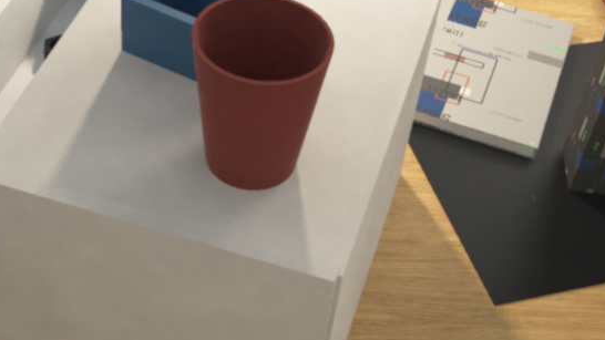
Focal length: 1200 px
Estimate how far from the lens point (185, 26) is. Answer in cm. No need to be exact. Answer in a sentence.
Along the camera's viewing axis, point (185, 26) is 84 centimetres out.
Estimate how far from the lens the book at (492, 72) is. Answer in cm. No need to be exact. Answer in a sentence.
Along the camera's viewing axis, the book at (492, 72) is 126 centimetres out.
Estimate how far from the lens the cup at (250, 111) is. Answer in cm. No need to be exact. Answer in a sentence.
Along the camera's viewing axis, the cup at (250, 111) is 74 centimetres out.
Estimate how far from the lens point (416, 131) is. Answer in cm. No need to be exact. Answer in a sentence.
Along the camera's viewing axis, point (416, 131) is 121 centimetres out.
Estimate how far from the lens point (149, 51) is. Answer in cm. No need to be exact. Answer in a sentence.
Along the camera's viewing axis, point (149, 51) is 88 centimetres out.
